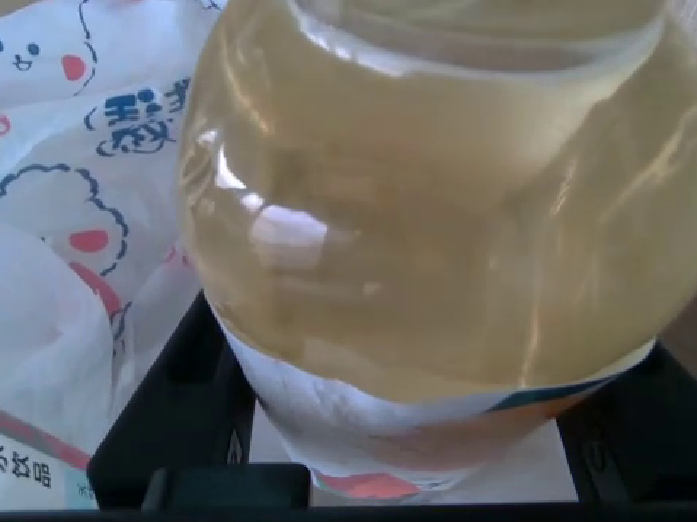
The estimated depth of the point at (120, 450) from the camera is 68 mm.
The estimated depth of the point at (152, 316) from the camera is 220 mm.
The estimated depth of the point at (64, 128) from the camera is 241 mm.
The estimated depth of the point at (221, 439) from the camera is 73 mm.
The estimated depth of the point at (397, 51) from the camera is 189 mm.
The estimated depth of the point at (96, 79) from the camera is 223 mm.
